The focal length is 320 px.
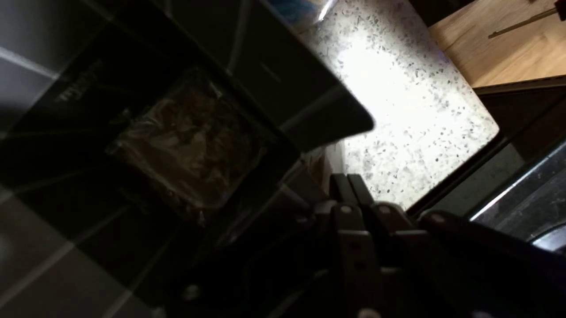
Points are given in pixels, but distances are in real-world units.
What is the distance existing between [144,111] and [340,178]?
0.163 m

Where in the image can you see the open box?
(283, 75)

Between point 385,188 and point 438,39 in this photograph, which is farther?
point 438,39

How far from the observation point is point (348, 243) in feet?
0.323

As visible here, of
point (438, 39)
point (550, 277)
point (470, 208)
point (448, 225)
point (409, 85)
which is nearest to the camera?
point (550, 277)

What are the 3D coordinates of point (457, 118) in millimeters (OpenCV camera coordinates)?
(137, -33, 259)

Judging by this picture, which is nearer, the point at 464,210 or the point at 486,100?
the point at 464,210

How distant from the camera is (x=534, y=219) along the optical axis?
227 millimetres

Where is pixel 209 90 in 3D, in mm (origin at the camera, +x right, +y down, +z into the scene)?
(-57, -52, 243)

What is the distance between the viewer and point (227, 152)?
249 millimetres

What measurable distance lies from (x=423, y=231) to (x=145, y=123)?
0.208 m

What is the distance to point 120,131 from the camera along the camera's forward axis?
0.240m

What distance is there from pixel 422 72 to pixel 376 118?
0.050 metres

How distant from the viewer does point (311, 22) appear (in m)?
0.233

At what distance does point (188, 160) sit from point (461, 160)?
0.711ft

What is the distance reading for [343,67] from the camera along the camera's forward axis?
247mm

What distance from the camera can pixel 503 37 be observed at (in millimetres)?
1130

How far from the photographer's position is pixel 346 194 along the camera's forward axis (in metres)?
0.144
